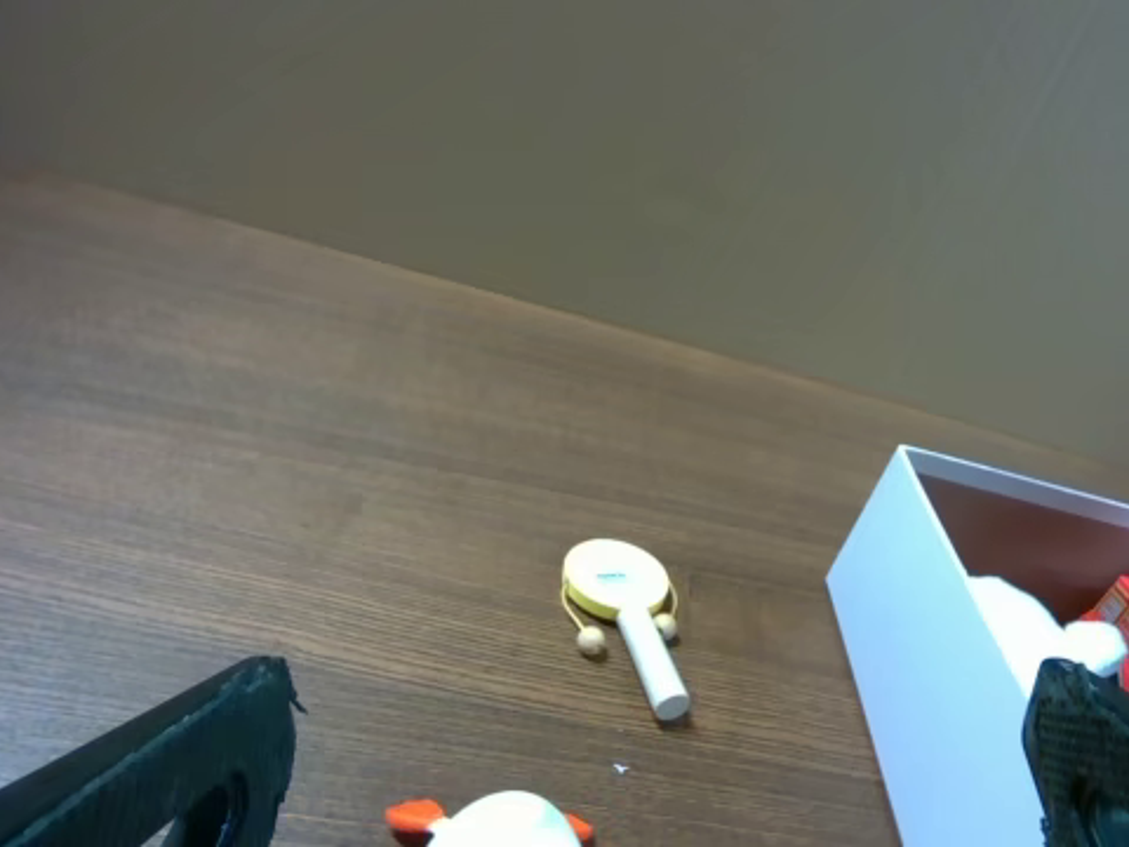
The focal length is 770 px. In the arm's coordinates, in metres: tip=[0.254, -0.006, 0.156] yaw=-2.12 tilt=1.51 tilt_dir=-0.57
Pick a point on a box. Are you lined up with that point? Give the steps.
Box: pixel (958, 756)
Going straight down, the gripper lands: below the image
Gap right in the image ≈ 0.146 m
Gap up in the image ≈ 0.106 m
Image right, in the arm's axes = (cos(yaw), sin(yaw)) = (cos(-2.12), sin(-2.12)) = (-0.522, -0.853)
Image up, in the arm's axes = (-sin(yaw), cos(yaw)) = (0.853, -0.522)
Move = gap right × image right + gap up × image up = 0.146 × (-0.522, -0.853) + 0.106 × (0.853, -0.522) = (0.014, -0.180) m
Target = tip + move = (0.254, -0.006) + (0.014, -0.180) = (0.268, -0.186) m
Distance to move = √(0.014² + (-0.180)²) = 0.181 m
Lined up (within 0.02 m)? 0.181 ≥ 0.02, so no
